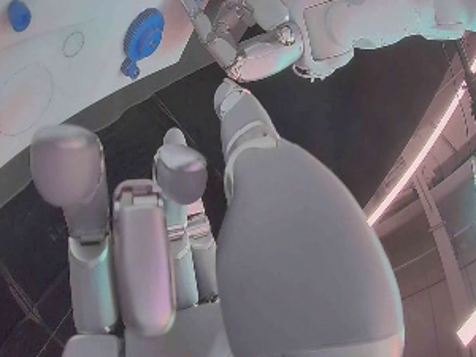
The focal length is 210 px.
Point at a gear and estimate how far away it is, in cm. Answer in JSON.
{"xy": [142, 35], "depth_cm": 22.3}
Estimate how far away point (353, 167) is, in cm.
112.2
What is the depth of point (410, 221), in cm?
212.2
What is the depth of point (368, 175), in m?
1.128
